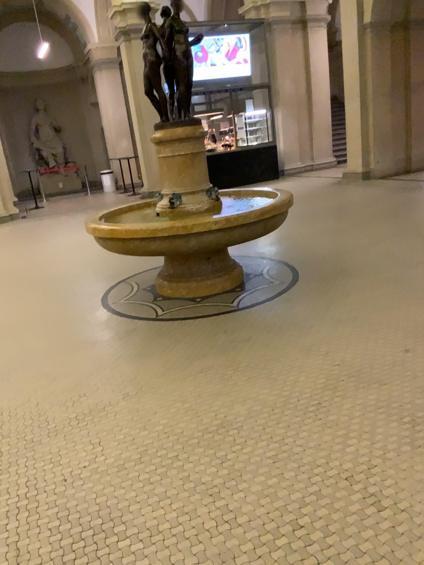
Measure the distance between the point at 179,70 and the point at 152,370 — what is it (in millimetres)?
2726

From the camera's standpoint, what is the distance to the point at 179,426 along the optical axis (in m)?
2.40

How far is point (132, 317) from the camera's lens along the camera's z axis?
13.0 ft

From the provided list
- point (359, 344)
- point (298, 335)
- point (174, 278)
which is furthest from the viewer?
point (174, 278)

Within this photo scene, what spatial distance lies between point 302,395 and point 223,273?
207 centimetres

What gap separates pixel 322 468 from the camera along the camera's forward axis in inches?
77.7

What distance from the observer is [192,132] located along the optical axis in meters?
4.21

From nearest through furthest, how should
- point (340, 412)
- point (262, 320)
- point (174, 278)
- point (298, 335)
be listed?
point (340, 412) < point (298, 335) < point (262, 320) < point (174, 278)

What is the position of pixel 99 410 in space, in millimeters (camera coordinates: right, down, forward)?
(-628, 755, 2641)

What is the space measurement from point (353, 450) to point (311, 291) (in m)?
2.12

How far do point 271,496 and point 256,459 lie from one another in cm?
24

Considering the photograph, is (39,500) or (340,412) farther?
(340,412)

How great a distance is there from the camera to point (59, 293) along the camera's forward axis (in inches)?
193

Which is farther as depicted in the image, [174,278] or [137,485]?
[174,278]

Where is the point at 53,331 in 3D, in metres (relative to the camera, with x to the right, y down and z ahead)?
(-1.32, 0.46, 3.93)

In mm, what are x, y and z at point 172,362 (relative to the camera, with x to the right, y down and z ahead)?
(-257, 568, 3115)

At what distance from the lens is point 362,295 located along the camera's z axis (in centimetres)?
380

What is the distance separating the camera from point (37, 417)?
2.65 m

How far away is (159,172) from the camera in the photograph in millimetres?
4379

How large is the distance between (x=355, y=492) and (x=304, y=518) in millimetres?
240

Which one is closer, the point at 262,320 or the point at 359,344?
the point at 359,344

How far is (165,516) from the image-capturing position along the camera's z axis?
1.82 metres

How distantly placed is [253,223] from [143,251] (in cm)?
93
